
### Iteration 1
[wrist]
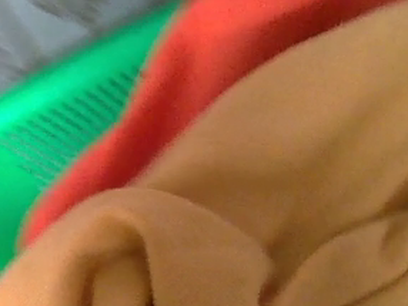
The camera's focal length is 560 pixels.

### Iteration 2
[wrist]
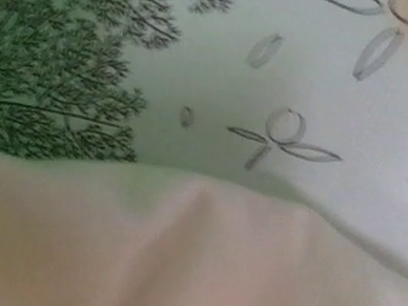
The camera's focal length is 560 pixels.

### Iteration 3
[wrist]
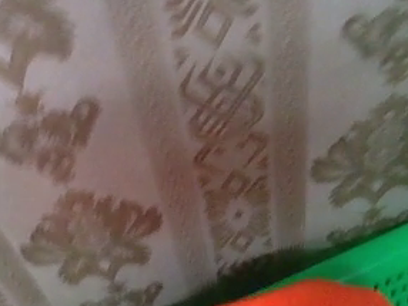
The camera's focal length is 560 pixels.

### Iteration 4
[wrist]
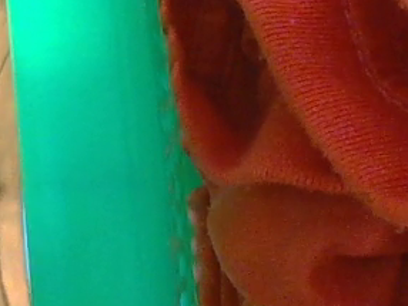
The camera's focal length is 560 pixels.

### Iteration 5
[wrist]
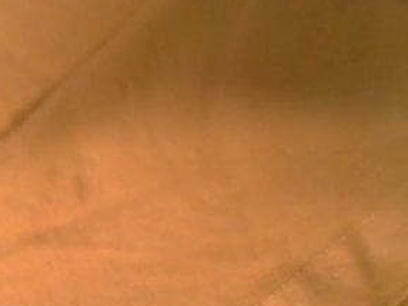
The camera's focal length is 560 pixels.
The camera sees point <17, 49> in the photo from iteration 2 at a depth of 123mm.
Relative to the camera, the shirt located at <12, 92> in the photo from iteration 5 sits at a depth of 189mm.

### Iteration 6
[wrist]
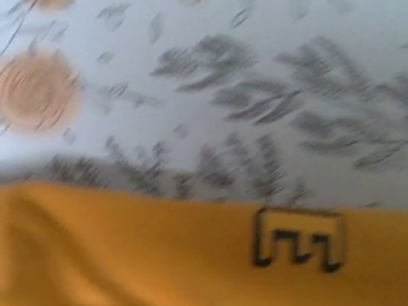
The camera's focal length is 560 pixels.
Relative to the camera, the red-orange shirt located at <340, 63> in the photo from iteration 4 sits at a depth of 87mm.
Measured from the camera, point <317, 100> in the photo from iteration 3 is 238mm away.
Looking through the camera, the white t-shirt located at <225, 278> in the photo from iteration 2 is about 108mm away.
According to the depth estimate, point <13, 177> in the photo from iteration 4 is 161mm from the camera.
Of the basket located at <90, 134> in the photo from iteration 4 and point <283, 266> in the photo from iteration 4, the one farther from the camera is point <283, 266> in the photo from iteration 4.
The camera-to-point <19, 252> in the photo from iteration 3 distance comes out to 250mm.
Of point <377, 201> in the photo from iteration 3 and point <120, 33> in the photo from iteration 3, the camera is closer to point <120, 33> in the photo from iteration 3.
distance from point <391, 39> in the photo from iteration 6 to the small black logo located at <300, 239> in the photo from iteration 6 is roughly 77mm
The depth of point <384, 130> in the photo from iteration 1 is 135mm.
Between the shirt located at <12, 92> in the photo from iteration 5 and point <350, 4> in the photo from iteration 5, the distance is 111mm.
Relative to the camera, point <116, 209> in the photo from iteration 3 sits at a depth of 249mm.
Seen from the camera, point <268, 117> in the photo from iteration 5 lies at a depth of 170mm.
